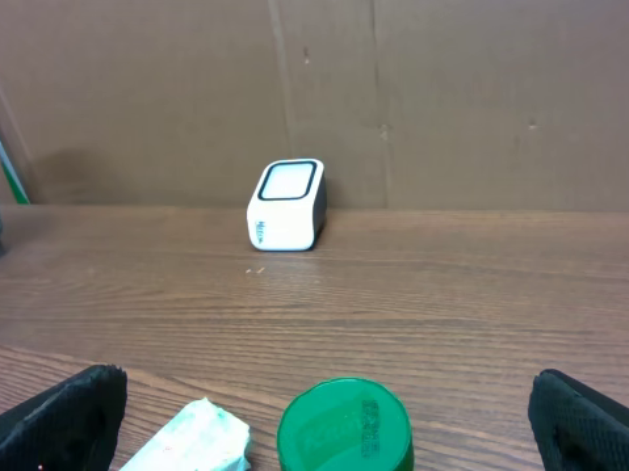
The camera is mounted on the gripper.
How far is the spot at pixel [78, 47] from where the picture was taken (m)? 0.742 metres
Which is closest to the camera between the spot at pixel [255, 87] and the spot at pixel [47, 298]? The spot at pixel [47, 298]
Tell me the distance from the camera to the spot at pixel [456, 232]. Give it in m. 0.550 metres
